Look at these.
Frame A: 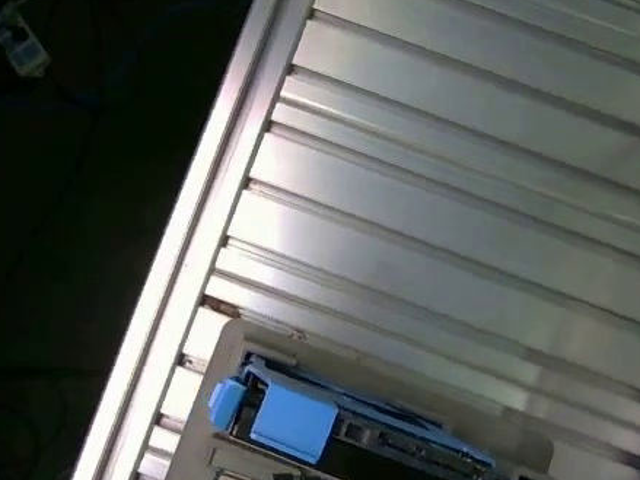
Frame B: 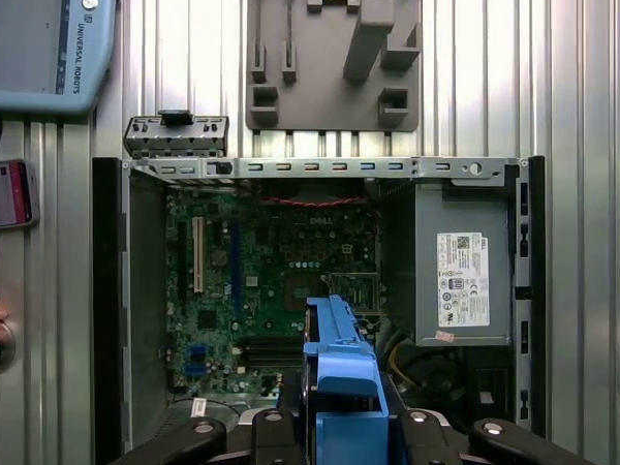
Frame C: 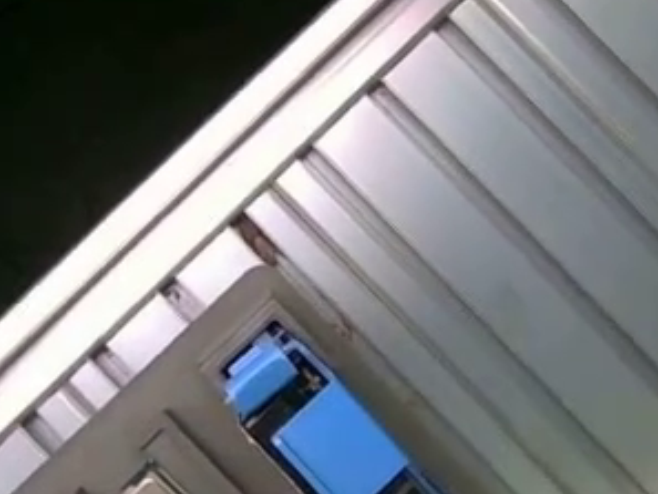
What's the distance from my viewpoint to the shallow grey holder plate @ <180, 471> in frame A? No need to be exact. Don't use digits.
three hundred thirty-two millimetres

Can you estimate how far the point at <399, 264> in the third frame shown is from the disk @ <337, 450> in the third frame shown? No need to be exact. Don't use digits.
one hundred seventy-one millimetres

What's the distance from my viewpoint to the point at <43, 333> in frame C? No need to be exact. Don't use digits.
three hundred fifty-two millimetres

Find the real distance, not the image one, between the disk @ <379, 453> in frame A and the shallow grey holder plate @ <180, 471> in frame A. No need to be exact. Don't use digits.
one hundred seventy-eight millimetres

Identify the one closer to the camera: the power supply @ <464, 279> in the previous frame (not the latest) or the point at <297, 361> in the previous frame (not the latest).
the power supply @ <464, 279> in the previous frame (not the latest)

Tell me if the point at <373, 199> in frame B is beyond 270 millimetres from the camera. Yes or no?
yes

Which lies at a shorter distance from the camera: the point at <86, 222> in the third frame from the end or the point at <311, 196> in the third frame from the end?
the point at <311, 196> in the third frame from the end

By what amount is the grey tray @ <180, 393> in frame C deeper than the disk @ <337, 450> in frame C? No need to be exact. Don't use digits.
one hundred forty-five millimetres

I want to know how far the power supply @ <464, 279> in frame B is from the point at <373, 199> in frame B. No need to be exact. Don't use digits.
one hundred fifty-four millimetres

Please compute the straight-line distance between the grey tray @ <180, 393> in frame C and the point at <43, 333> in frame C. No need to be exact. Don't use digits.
sixty-two millimetres

